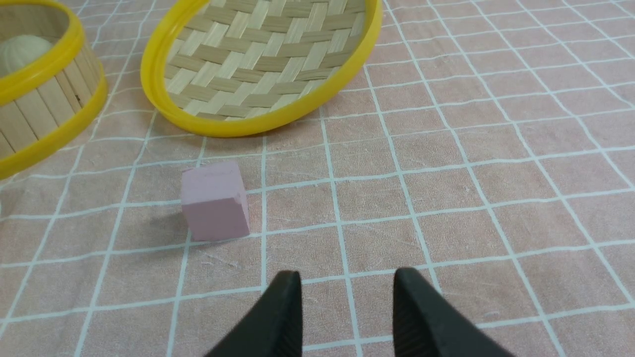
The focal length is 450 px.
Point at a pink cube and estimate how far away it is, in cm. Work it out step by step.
Location: (212, 186)
Edge pixels: (208, 165), (220, 240)
Span in pixels = sqrt((220 - 208)^2 + (240 - 165)^2) = 76 px
True span: about 4.7 cm
Depth = focal length * true span / span in pixels = 450 * 4.7 / 76 = 27.8 cm
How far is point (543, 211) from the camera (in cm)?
27.9
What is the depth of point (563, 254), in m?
0.255
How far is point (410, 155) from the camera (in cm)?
32.8
